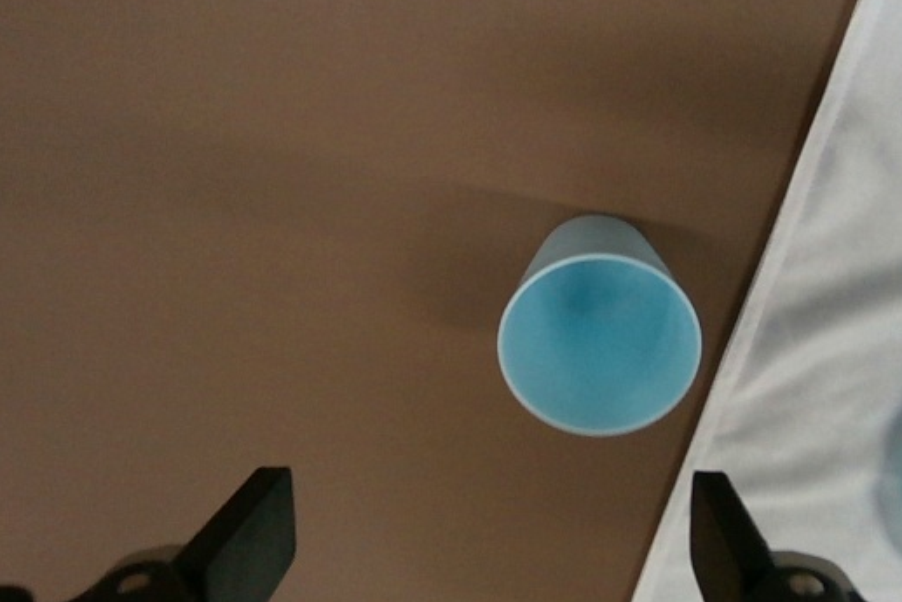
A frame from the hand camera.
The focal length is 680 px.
Suppose a robot must pull the blue cup @ (608, 334), not push it, so it lines up with the image centre. Which side of the blue cup @ (608, 334) should the gripper hold, left or right?
Answer:
left
Suppose the image is cut down the middle and the two halves trade places. Would the blue cup @ (608, 334) then sit in the right-hand half?
Answer:
no
